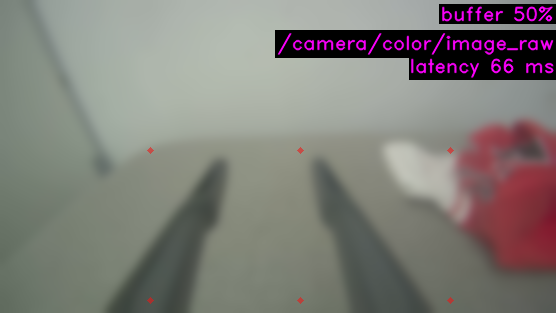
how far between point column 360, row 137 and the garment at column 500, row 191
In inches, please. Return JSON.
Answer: {"value_in": 10.3}
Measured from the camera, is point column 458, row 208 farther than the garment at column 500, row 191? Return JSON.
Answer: {"value": true}
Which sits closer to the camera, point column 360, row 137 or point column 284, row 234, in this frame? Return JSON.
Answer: {"value": "point column 284, row 234"}
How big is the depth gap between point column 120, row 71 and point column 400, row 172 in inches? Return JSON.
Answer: {"value_in": 13.4}
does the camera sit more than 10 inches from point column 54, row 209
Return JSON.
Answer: {"value": true}
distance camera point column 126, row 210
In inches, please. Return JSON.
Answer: {"value_in": 11.9}
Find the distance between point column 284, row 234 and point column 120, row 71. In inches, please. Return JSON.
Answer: {"value_in": 28.2}
